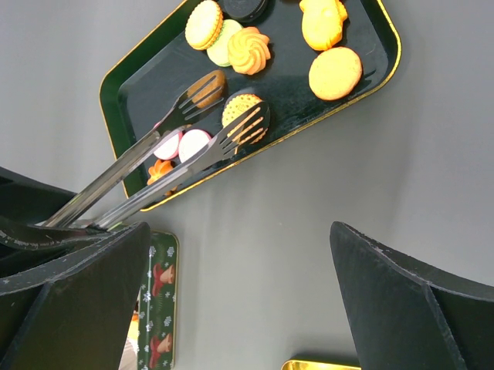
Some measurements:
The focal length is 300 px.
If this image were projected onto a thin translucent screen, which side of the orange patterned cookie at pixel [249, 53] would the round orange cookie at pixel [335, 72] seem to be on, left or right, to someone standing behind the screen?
Left
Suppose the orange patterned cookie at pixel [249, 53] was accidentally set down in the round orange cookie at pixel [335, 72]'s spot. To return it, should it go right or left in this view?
Left
